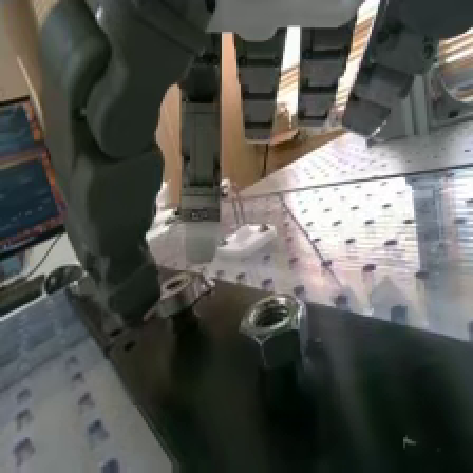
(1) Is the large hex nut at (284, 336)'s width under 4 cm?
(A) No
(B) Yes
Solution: B
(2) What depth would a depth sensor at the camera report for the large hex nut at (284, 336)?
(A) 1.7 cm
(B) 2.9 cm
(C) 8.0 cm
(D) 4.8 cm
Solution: C
